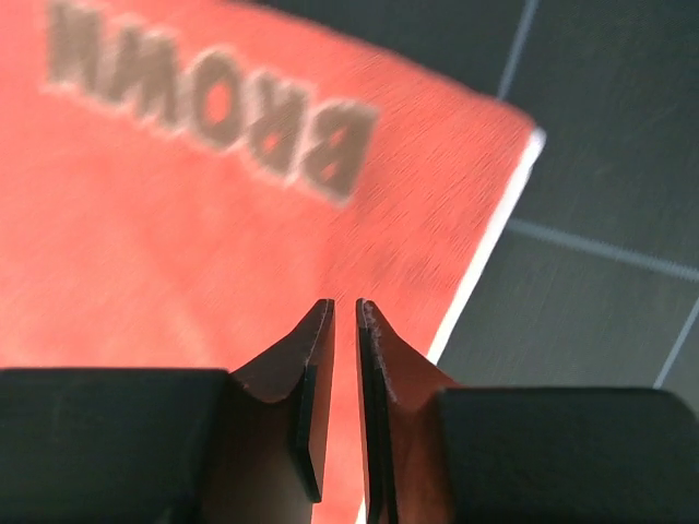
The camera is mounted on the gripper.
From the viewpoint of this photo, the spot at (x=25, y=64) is 17.9 cm away.
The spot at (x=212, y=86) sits 17.1 cm from the camera.
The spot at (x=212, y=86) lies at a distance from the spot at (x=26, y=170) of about 9.6 cm.
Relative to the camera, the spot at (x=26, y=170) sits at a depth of 18.9 cm.
